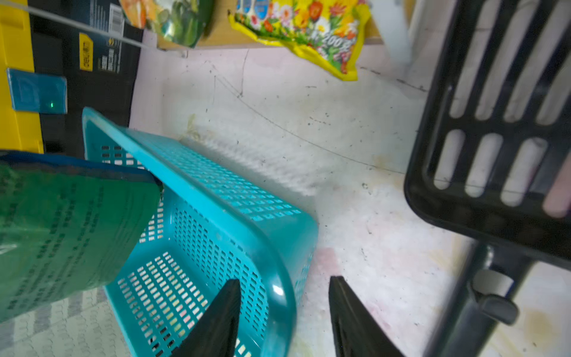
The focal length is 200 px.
The axial distance from the jaws to the black slotted scoop @ x=494, y=123 is 0.049 metres.
The end effector points straight at the black slotted scoop @ x=494, y=123 after shifting 0.116 metres right and 0.062 metres up.
